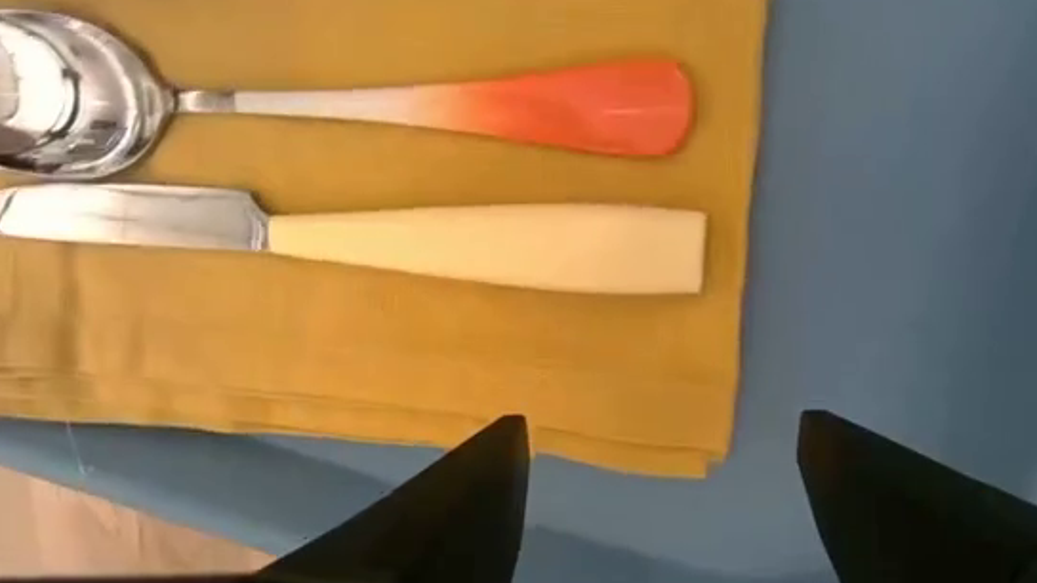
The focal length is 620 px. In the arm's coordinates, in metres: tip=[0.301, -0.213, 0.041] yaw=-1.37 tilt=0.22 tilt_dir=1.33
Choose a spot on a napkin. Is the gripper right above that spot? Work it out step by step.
Napkin: at (368, 338)
Spot straight below the gripper: (675, 373)
Error right in the image ≈ -0.077 m
Error up in the image ≈ 0.004 m
Image right, in the arm's axes = (cos(yaw), sin(yaw)) = (cos(-1.37), sin(-1.37)) = (0.199, -0.980)
Image up, in the arm's axes = (-sin(yaw), cos(yaw)) = (0.980, 0.199)
Move = error right × image right + error up × image up = -0.077 × (0.199, -0.980) + 0.004 × (0.980, 0.199) = (-0.011, 0.076) m
Goal = tip + move = (0.301, -0.213) + (-0.011, 0.076) = (0.290, -0.137) m
Distance to move = √((-0.011)² + 0.076²) = 0.077 m
Lined up (within 0.02 m)? 0.077 ≥ 0.02, so no
